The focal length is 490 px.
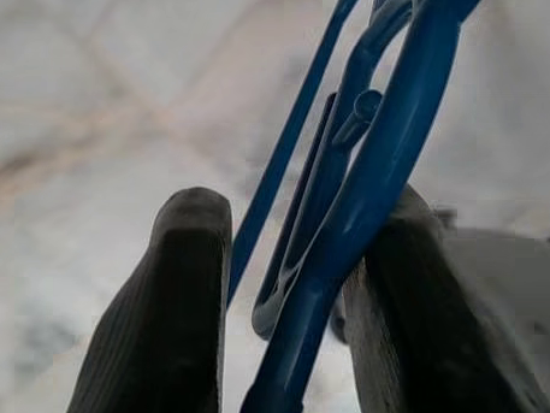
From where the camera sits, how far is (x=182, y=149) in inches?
23.94

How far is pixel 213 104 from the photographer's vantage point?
604mm

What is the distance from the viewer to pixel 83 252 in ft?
2.032

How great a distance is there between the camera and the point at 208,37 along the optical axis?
60.0 centimetres

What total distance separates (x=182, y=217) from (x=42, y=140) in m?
0.618

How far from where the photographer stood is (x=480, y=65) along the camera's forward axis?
0.599m

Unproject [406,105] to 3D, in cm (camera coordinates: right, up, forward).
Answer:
(1.8, 1.4, 6.8)

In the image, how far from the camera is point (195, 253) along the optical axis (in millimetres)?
68

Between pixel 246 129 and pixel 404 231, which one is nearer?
pixel 404 231

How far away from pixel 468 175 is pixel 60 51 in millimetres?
544

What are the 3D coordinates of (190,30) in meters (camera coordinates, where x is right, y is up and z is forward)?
(-0.105, 0.221, 0.600)

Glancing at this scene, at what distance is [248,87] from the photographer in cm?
60.2

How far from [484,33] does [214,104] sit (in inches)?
13.43

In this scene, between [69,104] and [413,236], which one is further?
[69,104]

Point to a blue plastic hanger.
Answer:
[390, 133]

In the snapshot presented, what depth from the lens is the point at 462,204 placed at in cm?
60.9

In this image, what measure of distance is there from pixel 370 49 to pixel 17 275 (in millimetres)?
636
